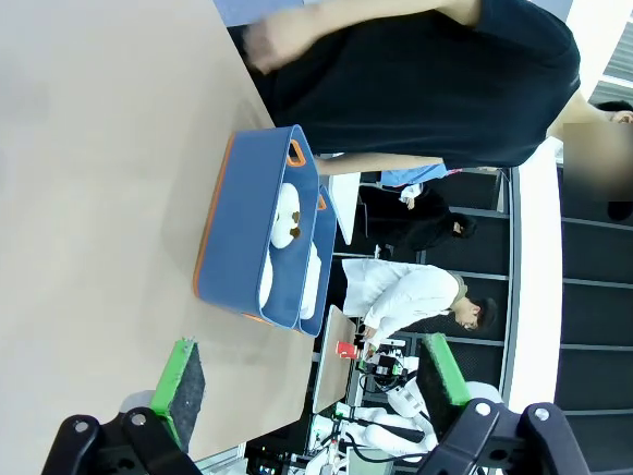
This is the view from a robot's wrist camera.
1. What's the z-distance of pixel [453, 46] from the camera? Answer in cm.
62.4 centimeters
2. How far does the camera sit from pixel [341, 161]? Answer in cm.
100.1 centimeters
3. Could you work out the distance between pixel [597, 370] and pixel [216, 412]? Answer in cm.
454.3 centimeters
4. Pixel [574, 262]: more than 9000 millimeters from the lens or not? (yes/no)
no
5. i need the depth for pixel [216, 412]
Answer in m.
0.573 meters
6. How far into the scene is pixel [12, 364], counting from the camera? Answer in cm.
22.4 centimeters
